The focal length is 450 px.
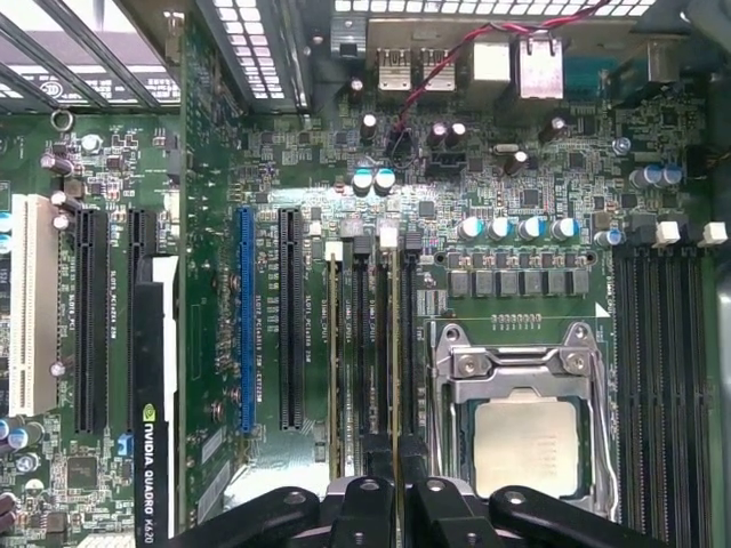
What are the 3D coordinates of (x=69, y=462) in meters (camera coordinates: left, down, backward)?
(0.121, 0.075, -0.183)

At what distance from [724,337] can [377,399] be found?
0.155m

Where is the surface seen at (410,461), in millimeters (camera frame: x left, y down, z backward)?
(-14, 54, -134)

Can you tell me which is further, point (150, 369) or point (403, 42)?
point (403, 42)

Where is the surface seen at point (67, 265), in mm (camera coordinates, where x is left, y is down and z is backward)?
(123, -6, -187)

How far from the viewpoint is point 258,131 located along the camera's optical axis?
193 millimetres

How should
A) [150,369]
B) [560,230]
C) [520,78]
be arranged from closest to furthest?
[150,369], [520,78], [560,230]

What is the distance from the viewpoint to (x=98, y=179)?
0.189 meters

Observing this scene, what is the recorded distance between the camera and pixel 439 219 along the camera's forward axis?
0.637ft

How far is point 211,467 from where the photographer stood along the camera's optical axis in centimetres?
13.9

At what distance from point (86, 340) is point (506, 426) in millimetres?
174

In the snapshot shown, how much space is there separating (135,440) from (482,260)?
14.3 centimetres

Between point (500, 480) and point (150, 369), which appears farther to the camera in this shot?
point (500, 480)

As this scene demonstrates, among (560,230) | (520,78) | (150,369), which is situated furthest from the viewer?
(560,230)

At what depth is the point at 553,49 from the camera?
169 mm

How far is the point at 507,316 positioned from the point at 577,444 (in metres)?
0.060

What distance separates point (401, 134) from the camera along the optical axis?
0.582 ft

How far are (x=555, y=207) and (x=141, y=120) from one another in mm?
182

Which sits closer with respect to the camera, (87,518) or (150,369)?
(150,369)

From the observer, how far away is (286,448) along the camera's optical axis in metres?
0.188

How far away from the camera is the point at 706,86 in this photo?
201 millimetres

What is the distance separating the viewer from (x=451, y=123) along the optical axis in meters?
0.195

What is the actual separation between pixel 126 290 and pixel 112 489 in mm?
82
